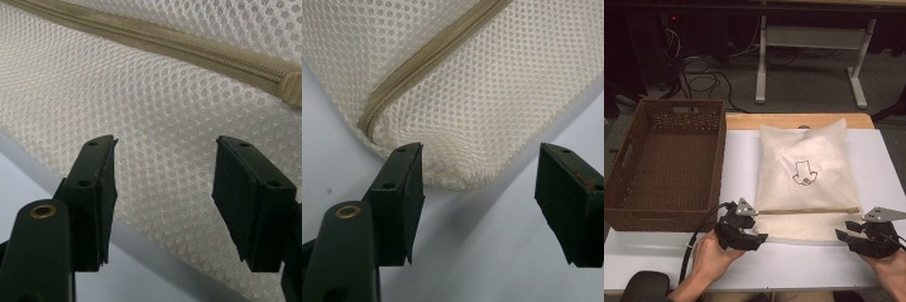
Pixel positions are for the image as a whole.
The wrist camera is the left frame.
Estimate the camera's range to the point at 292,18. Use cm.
12
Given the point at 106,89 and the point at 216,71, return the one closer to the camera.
point at 216,71
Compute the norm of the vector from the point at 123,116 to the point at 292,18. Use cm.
8
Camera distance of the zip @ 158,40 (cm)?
14
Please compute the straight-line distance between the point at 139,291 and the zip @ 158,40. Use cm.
12
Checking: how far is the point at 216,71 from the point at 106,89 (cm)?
6
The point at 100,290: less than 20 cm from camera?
yes
